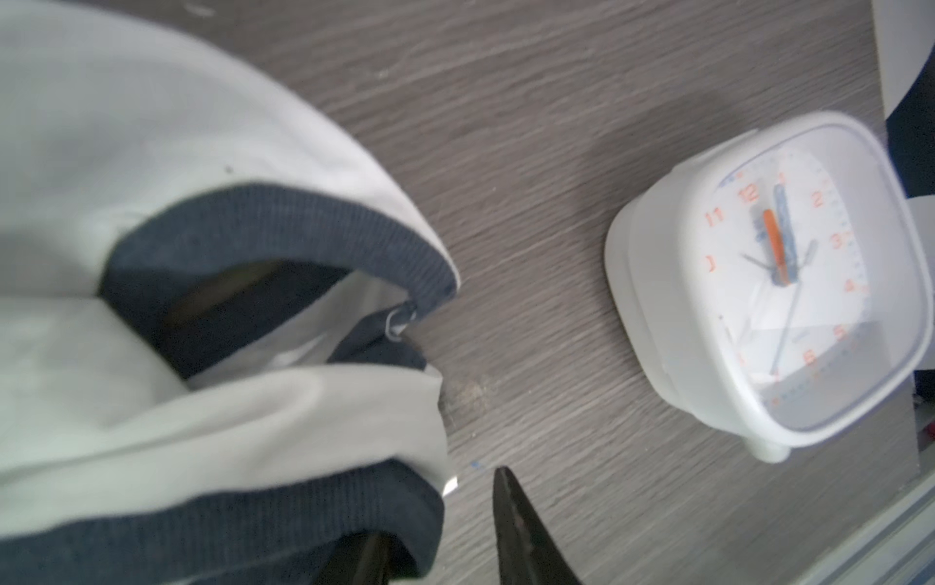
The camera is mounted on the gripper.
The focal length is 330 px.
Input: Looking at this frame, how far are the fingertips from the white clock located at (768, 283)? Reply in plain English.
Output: The Euclidean distance from the gripper fingertips to the white clock located at (768, 283) is 119 mm.
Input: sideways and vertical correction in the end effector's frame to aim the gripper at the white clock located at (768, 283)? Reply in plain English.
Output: The sideways and vertical offset from the gripper's axis to the white clock located at (768, 283) is 106 mm right and 42 mm up.
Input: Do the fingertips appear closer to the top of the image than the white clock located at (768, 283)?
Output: No.
